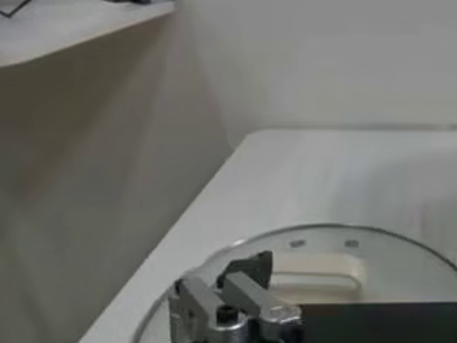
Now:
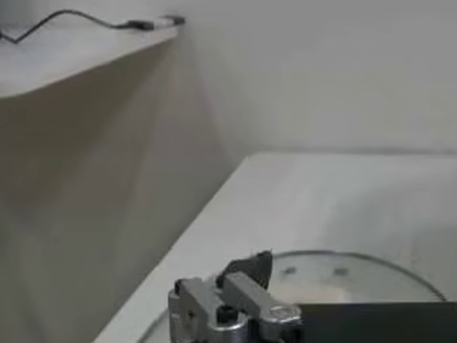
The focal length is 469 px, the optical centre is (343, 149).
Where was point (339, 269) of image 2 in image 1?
[349, 241]
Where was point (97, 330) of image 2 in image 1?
[98, 314]
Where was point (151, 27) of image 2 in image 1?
[148, 1]
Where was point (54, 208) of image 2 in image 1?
[52, 190]
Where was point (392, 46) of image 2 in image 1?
[395, 18]
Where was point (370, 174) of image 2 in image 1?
[374, 149]
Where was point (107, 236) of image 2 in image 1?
[106, 218]
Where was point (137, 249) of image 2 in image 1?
[137, 231]
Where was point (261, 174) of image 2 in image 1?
[263, 151]
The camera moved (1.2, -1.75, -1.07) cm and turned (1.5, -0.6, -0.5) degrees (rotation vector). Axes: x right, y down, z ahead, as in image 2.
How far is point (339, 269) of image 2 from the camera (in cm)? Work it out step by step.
Same point in image 1: (349, 241)
Lens distortion: small
With the camera's turn undone = (349, 241) rotated by (-1.5, 0.6, 0.5) degrees = (353, 254)
Disparity in y = 254 - 269 = -15 px
Pixels from centre = 254 - 149 = 105 px
Depth = (focal length * move down - pixels from centre * move ahead) / disparity = (469 * (-1.75) - 105 * (-1.07)) / (-15) = (-820.75 - (-112.35)) / (-15) = -708.4 / (-15) = 47.2 cm
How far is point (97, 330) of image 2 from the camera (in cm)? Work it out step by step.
Same point in image 1: (98, 314)
Lens distortion: small
With the camera's turn undone = (98, 314) rotated by (-1.5, 0.6, 0.5) degrees = (100, 325)
Disparity in y = 325 - 330 = -5 px, too small to triangulate
Depth ≈ 103.4 cm
